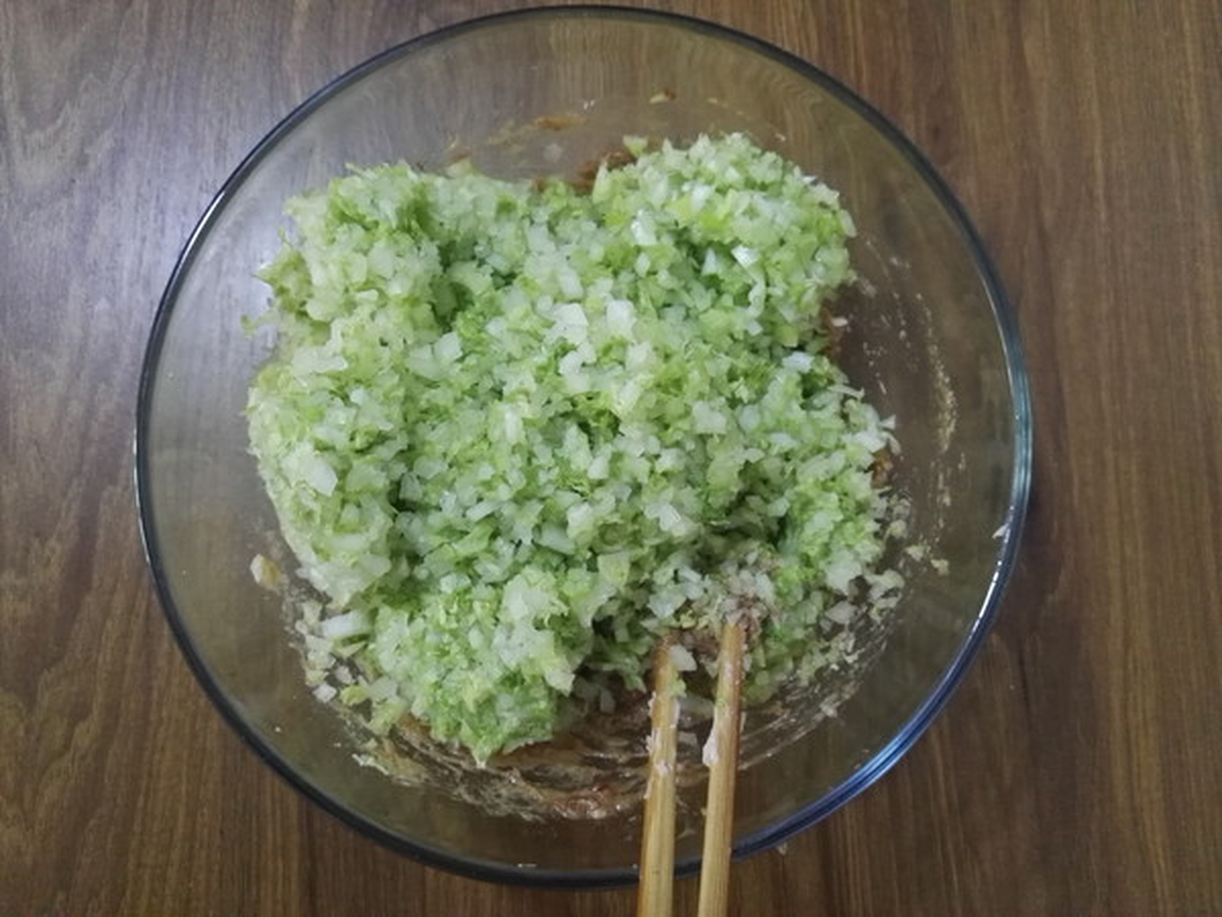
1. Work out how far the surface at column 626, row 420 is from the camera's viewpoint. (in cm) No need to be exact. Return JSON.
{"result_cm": 46}
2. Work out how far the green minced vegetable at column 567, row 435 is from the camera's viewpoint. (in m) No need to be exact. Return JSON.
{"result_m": 0.47}
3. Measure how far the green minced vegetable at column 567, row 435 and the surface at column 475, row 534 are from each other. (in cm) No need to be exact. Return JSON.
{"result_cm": 4}
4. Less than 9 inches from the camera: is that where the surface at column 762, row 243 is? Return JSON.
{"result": false}
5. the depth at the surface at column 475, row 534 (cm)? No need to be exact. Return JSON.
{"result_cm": 47}
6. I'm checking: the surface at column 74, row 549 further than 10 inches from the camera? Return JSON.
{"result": true}
